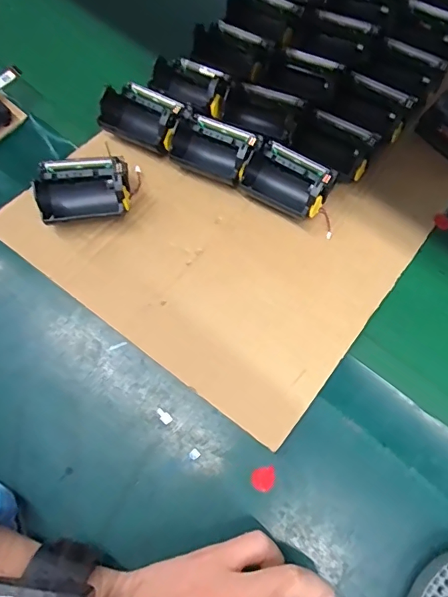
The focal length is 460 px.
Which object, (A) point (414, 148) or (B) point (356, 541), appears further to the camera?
(A) point (414, 148)

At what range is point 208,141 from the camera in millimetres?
429

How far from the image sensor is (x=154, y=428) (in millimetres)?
347

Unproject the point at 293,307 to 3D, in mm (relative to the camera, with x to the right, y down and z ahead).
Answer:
(58, 8, 375)

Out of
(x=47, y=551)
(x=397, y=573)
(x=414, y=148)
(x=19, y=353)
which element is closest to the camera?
(x=47, y=551)

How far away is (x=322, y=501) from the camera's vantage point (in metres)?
0.324

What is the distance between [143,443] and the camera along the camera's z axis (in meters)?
0.343

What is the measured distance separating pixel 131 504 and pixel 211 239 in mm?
217

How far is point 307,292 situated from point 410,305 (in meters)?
0.089

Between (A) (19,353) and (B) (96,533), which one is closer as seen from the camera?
(B) (96,533)

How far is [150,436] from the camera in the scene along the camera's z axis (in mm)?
345

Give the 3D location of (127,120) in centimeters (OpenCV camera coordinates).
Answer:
(-8.9, -16.6, 43.7)

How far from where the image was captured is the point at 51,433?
1.145 ft

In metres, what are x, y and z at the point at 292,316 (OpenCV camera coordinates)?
(0.056, 0.015, 0.371)

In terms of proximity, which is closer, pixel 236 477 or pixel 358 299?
pixel 236 477

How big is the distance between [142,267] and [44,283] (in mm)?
84

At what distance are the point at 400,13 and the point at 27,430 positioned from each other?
50.4 cm

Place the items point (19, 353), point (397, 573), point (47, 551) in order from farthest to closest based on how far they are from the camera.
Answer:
1. point (19, 353)
2. point (397, 573)
3. point (47, 551)

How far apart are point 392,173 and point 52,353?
33.7cm

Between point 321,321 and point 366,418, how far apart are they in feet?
0.269

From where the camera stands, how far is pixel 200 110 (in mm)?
413

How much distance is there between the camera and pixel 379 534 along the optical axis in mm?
316

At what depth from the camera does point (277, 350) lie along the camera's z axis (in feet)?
1.175
